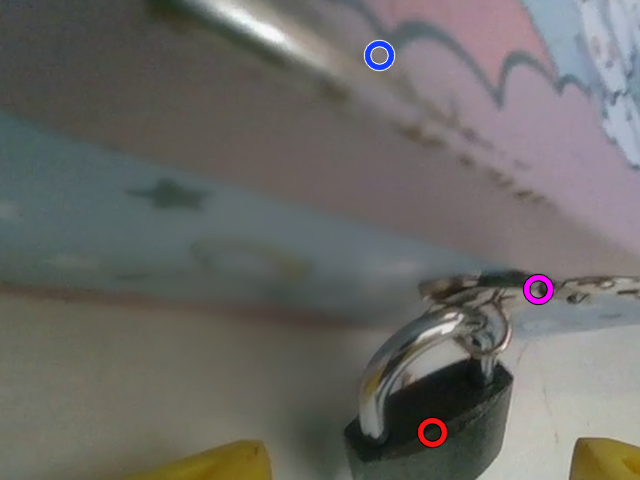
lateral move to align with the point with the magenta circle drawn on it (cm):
right 2
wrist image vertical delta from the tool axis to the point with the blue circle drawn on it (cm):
up 7
